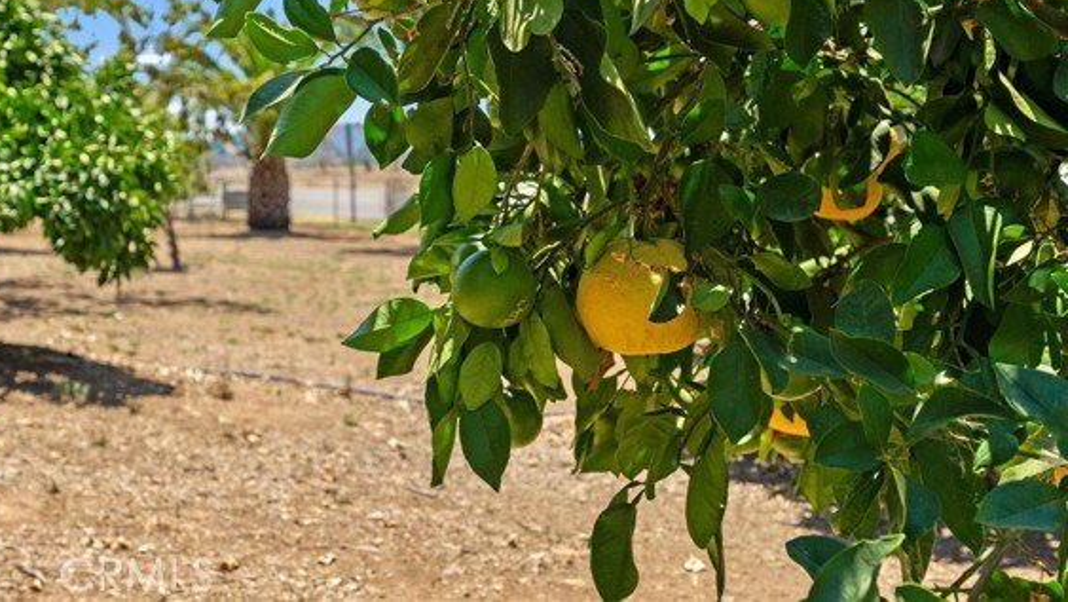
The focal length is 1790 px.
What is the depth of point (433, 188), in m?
1.348
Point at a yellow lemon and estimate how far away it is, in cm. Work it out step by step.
Location: (634, 299)
Edges: (623, 242), (642, 354)
Apparent span = √((642 − 623)² + (354 − 242)²) = 114 px
True span ≈ 8.7 cm
Distance = focal length × true span / apparent span = 1790 × 8.7 / 114 = 136.6 cm
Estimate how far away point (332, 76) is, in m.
1.262
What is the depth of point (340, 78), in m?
1.260
